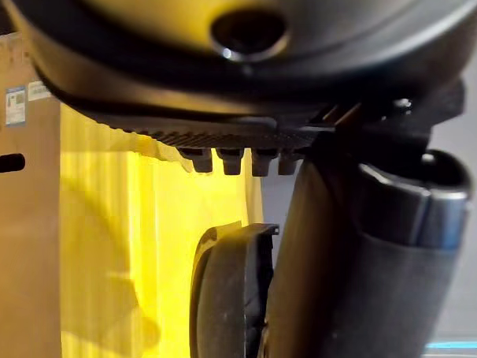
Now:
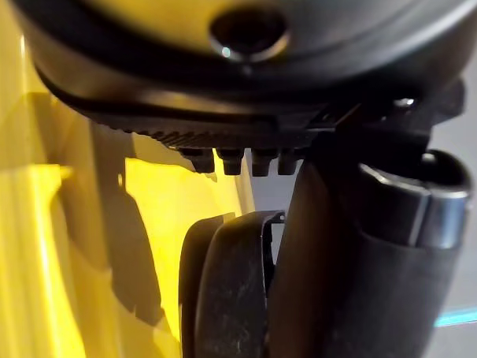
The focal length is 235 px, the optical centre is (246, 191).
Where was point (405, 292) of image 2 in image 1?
on the gripper
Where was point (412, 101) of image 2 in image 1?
on the gripper
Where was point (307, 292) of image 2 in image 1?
on the gripper
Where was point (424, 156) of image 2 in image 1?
on the gripper
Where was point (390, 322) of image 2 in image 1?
on the gripper
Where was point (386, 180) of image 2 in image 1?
on the gripper
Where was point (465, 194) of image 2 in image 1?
on the gripper
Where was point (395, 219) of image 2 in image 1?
on the gripper
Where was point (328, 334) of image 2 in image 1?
on the gripper
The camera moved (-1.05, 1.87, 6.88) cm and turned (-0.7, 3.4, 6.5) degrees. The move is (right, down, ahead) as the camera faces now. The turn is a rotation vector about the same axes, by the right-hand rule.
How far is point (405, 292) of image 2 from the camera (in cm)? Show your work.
Match in image 1: it moves with the camera, so can't triangulate
Depth ≈ 5.1 cm
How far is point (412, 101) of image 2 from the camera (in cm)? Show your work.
Match in image 1: it moves with the camera, so can't triangulate
Depth ≈ 4.6 cm
